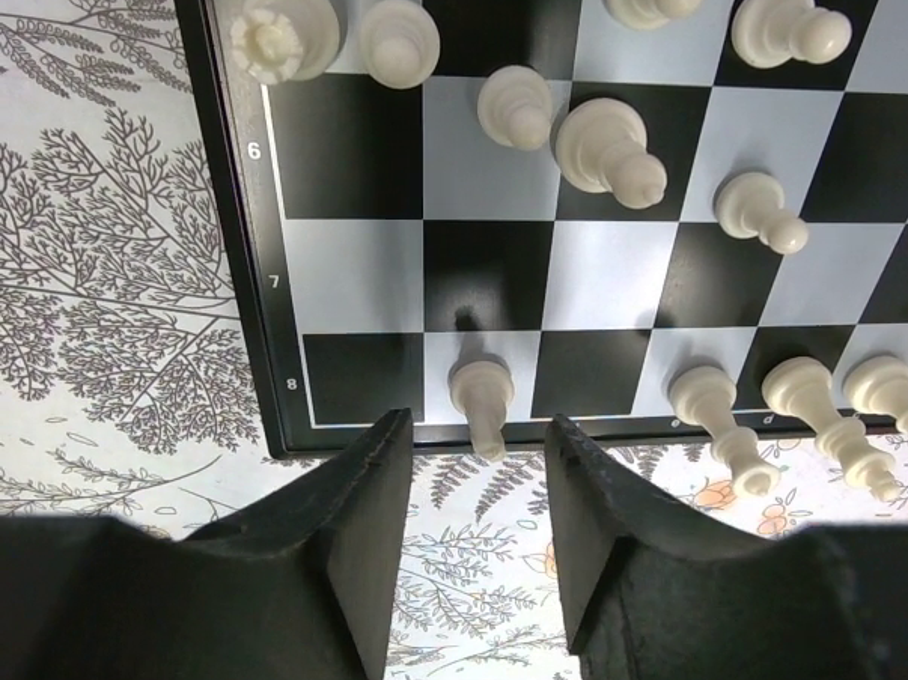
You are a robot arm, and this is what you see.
To nudge the white pawn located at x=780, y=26 with the gripper, which way should the gripper head, left or right, from the camera's view? -> Right.
With y measured upward from the image's bottom edge, is the y of the cream-white rook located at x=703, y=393 greater than the y of the white pawn? -> No.
Moving sideways at a steady speed, the cream-white rook would exit the picture quickest by heading which way, right or left? -> Right.
If the centre marker had to be moved to sit on the white pawn, should the marker go left or right? -> Right.
If the camera focused exactly on the white pawn, would the cream-white rook be blurred because it lies in front of the focus or behind the focus? -> Behind the focus.
